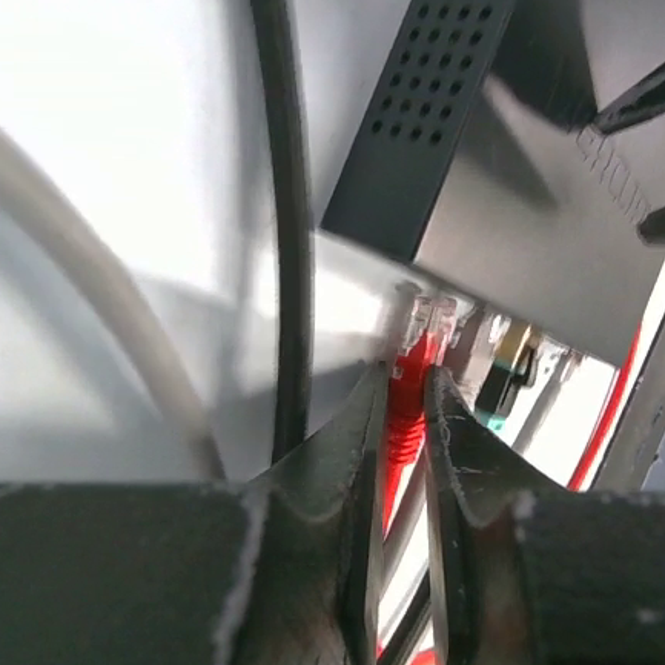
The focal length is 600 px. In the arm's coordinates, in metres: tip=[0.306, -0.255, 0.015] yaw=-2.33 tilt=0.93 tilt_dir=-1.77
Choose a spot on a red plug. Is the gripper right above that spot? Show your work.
Red plug: pixel (407, 377)
Going straight down, the gripper lands at: (404, 383)
Error right in the image ≈ 0.000 m
Error up in the image ≈ 0.003 m
Image right, in the arm's axes = (cos(yaw), sin(yaw)) = (cos(-2.33), sin(-2.33)) = (-0.688, -0.725)
Image up, in the arm's axes = (-sin(yaw), cos(yaw)) = (0.725, -0.688)
Move = error right × image right + error up × image up = 0.000 × (-0.688, -0.725) + 0.003 × (0.725, -0.688) = (0.002, -0.002) m
New position = tip + move = (0.306, -0.255) + (0.002, -0.002) = (0.308, -0.257) m
Distance to move = √(0.002² + (-0.002)²) = 0.003 m
Lined up (within 0.02 m)? 0.003 < 0.02, so yes
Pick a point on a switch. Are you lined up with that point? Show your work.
Switch: pixel (530, 200)
Going straight down, the gripper lands at: (404, 383)
Error right in the image ≈ 0.027 m
Error up in the image ≈ 0.044 m
Image right, in the arm's axes = (cos(yaw), sin(yaw)) = (cos(-2.33), sin(-2.33)) = (-0.688, -0.725)
Image up, in the arm's axes = (-sin(yaw), cos(yaw)) = (0.725, -0.688)
Move = error right × image right + error up × image up = 0.027 × (-0.688, -0.725) + 0.044 × (0.725, -0.688) = (0.013, -0.050) m
New position = tip + move = (0.306, -0.255) + (0.013, -0.050) = (0.319, -0.305) m
Distance to move = √(0.013² + (-0.050)²) = 0.052 m
Lined up (within 0.02 m)? 0.052 ≥ 0.02, so no
